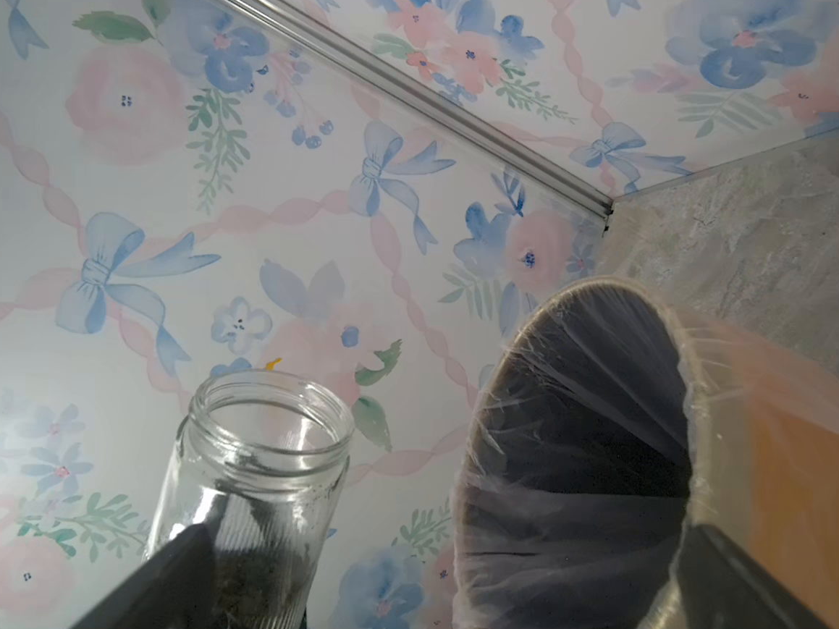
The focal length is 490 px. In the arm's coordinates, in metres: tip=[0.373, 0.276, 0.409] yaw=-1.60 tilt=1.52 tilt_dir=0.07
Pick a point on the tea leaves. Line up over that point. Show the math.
Tea leaves: pixel (253, 580)
Spot straight below the gripper: right of the picture
Gap right in the picture ≈ -0.140 m
Gap up in the picture ≈ 0.051 m
Picture right, in the arm's axes = (cos(yaw), sin(yaw)) = (cos(-1.60), sin(-1.60)) = (-0.029, -1.000)
Picture up, in the arm's axes = (-sin(yaw), cos(yaw)) = (1.000, -0.029)
Move = gap right * picture right + gap up * picture up = -0.140 * (-0.029, -1.000) + 0.051 * (1.000, -0.029) = (0.055, 0.139) m
Target = tip + move = (0.373, 0.276) + (0.055, 0.139) = (0.428, 0.415) m
Distance to move = sqrt(0.055^2 + 0.139^2) = 0.149 m
Lined up already (within 0.02 m)? 0.149 >= 0.02, so no
